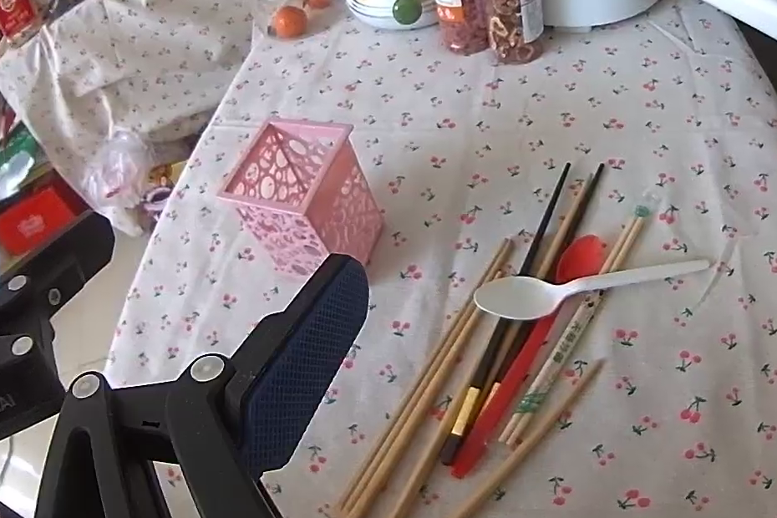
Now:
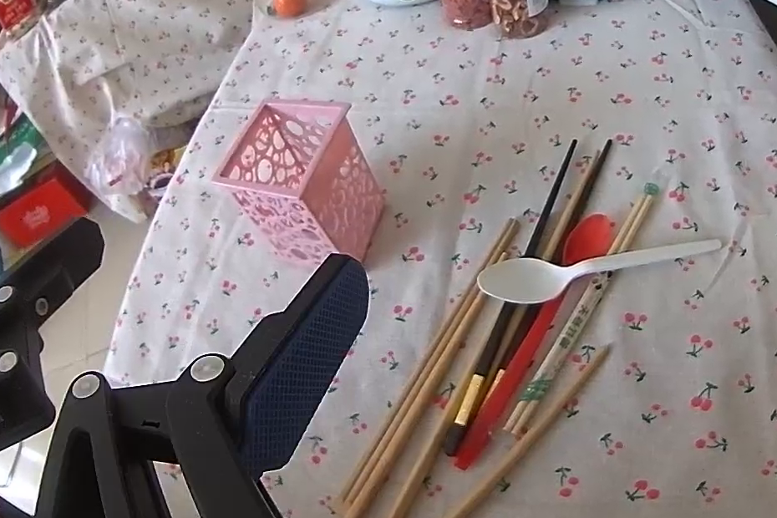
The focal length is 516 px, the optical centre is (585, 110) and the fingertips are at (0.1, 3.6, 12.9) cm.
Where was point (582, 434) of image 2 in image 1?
[574, 445]
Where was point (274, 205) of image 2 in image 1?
[277, 222]
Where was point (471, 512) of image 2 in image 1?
out of view
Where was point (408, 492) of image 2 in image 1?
[406, 500]
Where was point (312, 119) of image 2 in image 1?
[315, 139]
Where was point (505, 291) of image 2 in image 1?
[500, 307]
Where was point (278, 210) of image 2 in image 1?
[281, 226]
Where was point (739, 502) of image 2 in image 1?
[727, 510]
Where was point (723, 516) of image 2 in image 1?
out of view
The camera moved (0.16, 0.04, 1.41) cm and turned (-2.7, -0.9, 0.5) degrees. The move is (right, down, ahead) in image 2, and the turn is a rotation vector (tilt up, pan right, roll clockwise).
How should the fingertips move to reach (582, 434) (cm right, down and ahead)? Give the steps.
In image 1: (574, 445)
Lens distortion: too large to triangulate
Depth by eye ≈ 24.8 cm
Right of the camera ≈ -0.2 cm
Down from the camera ≈ 18.2 cm
From the fingertips = (right, down, depth) − fingertips = (-0.2, 18.2, 24.8) − (0.1, 3.6, 12.9) = (-0.3, 14.6, 11.9) cm
Between the fingers? no
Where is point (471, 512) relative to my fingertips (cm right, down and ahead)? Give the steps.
In image 1: out of view, so can't triangulate
Depth by eye ≈ 21.1 cm
Right of the camera ≈ -6.1 cm
Down from the camera ≈ 21.7 cm
From the fingertips = (right, down, depth) − fingertips = (-6.1, 21.7, 21.1) − (0.1, 3.6, 12.9) = (-6.2, 18.1, 8.2) cm
Between the fingers? no
